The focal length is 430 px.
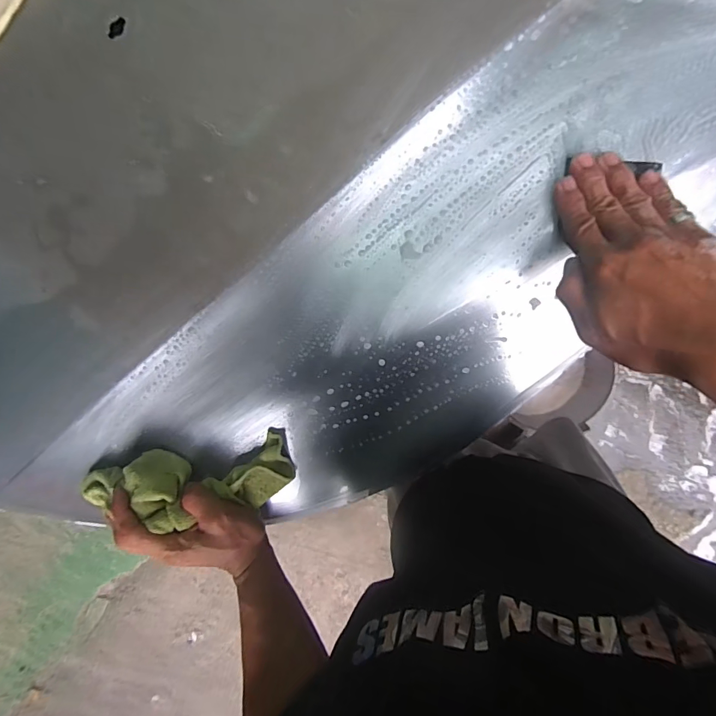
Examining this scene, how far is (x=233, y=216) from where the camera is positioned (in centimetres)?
37.7

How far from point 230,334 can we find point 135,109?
0.671 feet

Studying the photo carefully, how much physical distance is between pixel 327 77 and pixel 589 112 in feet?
0.705

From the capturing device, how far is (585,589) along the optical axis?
46.9cm

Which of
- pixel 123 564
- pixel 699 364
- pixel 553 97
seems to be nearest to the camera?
pixel 699 364

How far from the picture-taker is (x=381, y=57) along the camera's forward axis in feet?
1.158

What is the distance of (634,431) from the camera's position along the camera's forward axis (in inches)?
52.18

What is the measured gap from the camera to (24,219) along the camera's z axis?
393 millimetres

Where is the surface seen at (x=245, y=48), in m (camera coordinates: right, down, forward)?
(-0.094, -0.259, 0.362)

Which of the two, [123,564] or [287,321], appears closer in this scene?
[287,321]

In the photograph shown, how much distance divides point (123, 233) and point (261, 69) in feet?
0.606

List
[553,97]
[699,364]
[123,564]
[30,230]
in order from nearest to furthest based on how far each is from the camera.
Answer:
[699,364]
[553,97]
[30,230]
[123,564]

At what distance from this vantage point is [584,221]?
31.8 cm

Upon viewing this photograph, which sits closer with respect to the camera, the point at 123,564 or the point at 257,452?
the point at 257,452

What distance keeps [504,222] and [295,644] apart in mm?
453

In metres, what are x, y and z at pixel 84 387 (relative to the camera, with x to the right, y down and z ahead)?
(-0.262, 0.028, 0.412)

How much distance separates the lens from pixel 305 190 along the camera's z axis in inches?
14.58

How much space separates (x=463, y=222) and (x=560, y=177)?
0.271 ft

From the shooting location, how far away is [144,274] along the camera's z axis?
1.271 feet

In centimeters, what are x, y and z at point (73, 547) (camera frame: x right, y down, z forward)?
(-95.6, 63.9, 144.5)

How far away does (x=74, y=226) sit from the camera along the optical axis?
15.06 inches

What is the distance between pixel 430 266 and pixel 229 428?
9.45 inches
